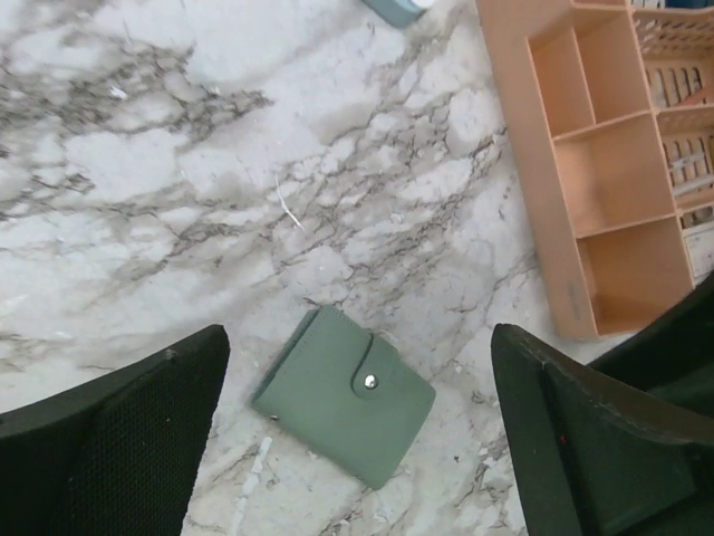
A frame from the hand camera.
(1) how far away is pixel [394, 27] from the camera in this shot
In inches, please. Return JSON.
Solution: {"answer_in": 14.7}
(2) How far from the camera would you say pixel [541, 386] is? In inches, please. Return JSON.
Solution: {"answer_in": 4.1}
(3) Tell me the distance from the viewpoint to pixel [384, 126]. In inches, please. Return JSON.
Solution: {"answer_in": 14.2}
